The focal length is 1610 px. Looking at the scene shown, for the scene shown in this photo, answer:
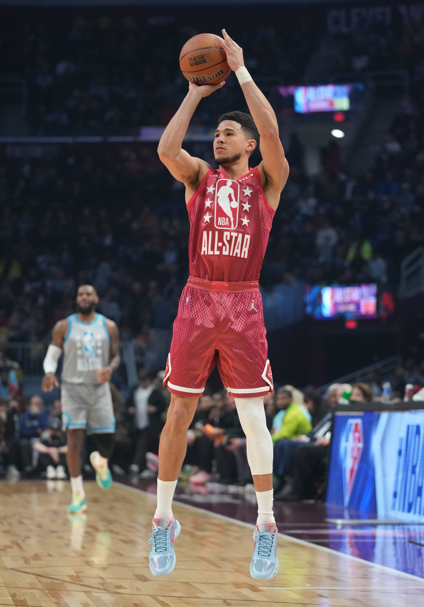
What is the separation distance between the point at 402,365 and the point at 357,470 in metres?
17.8

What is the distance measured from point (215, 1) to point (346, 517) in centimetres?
3298

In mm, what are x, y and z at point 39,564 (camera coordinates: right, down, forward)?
(-1057, 1598, 9820)

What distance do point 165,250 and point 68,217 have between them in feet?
11.1

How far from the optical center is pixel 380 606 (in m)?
7.59

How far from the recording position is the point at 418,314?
113ft

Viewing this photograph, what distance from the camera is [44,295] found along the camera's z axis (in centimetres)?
3753

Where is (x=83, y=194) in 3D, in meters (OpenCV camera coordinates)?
(-3.50, -2.98, 43.84)

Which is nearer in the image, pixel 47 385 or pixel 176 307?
pixel 47 385

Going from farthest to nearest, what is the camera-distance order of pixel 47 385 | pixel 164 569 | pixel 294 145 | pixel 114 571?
1. pixel 294 145
2. pixel 47 385
3. pixel 114 571
4. pixel 164 569

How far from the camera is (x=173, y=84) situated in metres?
47.2

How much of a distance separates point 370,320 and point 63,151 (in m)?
12.8

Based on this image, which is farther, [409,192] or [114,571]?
[409,192]

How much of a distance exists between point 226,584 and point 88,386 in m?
7.60

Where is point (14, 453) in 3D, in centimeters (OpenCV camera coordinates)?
(-325, 247, 2648)

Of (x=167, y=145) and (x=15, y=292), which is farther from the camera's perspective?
(x=15, y=292)

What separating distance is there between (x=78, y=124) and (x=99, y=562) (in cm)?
3588

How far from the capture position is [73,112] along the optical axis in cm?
4572

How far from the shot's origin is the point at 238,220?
8.10m

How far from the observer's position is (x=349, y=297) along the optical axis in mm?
34875

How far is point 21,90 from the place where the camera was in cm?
4600

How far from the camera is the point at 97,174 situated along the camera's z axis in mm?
44687

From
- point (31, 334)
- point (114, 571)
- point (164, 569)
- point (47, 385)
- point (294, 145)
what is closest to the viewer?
point (164, 569)
